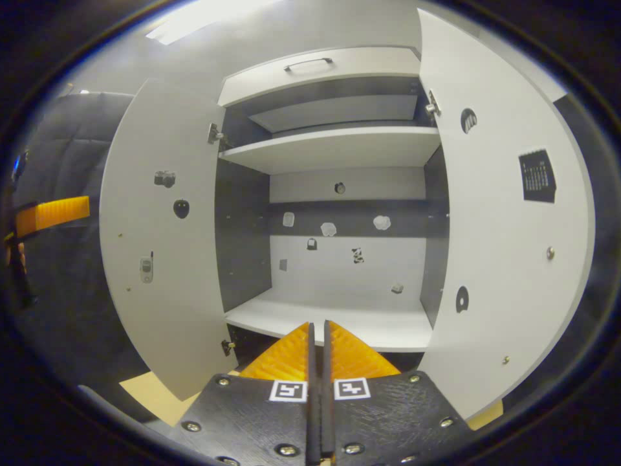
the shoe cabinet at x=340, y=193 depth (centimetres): 55.8
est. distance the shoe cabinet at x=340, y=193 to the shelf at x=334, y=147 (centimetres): 19.8
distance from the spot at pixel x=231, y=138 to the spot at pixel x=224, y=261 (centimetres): 33.1
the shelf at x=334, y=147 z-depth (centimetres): 37.5
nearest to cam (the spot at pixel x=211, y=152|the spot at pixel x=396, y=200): spot at pixel x=211, y=152
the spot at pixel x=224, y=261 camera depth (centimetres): 45.2
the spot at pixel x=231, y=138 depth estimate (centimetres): 42.7
